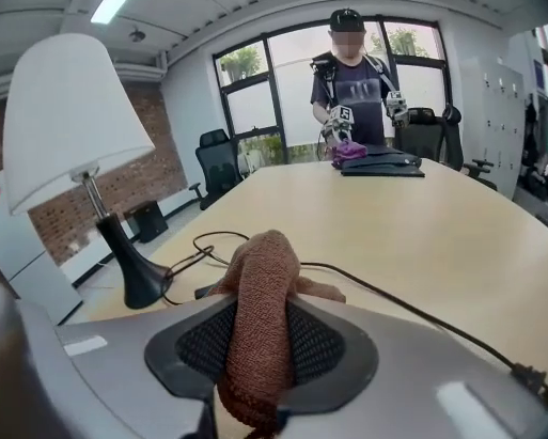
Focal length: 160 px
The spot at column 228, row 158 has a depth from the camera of 1770 mm.
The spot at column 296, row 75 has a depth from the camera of 1846 mm.
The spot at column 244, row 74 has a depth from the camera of 2002 mm.
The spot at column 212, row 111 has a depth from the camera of 2211 mm.
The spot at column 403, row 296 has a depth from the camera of 162 mm.
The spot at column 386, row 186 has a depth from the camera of 462 mm.
